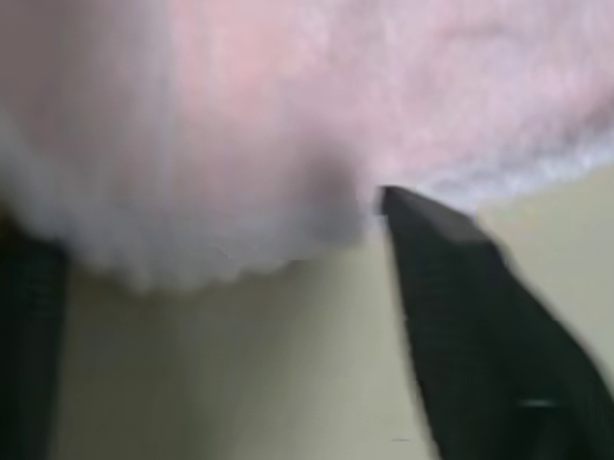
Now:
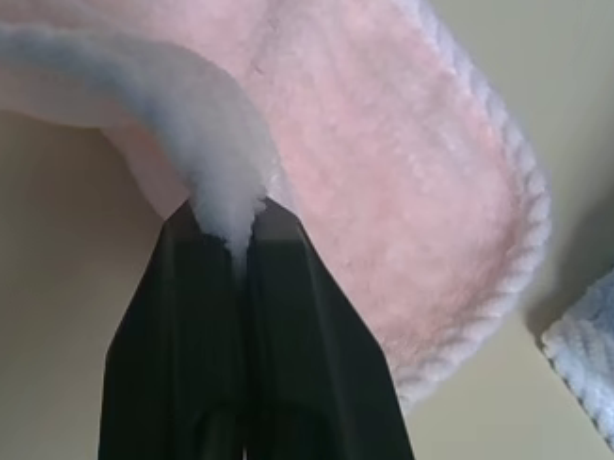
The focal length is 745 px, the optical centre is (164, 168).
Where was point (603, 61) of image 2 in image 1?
out of view
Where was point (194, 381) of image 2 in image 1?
on the gripper
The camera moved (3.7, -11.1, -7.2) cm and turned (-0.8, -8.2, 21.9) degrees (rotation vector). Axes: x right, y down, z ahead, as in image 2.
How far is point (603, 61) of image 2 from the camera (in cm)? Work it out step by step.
Same point in image 1: out of view, so can't triangulate
Depth by eye ≈ 29.1 cm
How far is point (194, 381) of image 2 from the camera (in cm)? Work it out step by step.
Same point in image 1: it moves with the camera, so can't triangulate
Depth by eye ≈ 8.5 cm
